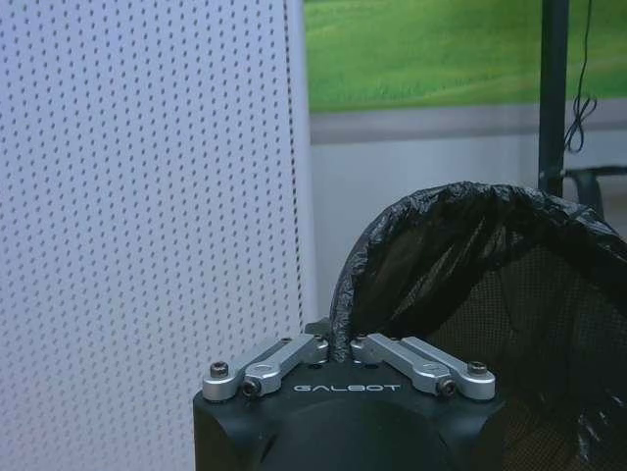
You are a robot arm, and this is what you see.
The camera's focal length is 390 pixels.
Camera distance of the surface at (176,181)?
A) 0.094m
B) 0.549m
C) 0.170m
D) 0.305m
B
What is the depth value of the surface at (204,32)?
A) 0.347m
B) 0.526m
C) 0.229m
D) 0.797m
B
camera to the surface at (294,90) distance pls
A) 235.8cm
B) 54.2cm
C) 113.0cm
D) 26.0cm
B
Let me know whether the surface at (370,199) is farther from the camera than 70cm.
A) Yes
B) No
A
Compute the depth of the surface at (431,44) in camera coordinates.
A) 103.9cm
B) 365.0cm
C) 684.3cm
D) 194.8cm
A
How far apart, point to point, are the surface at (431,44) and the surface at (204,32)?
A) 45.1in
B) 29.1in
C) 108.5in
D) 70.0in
B
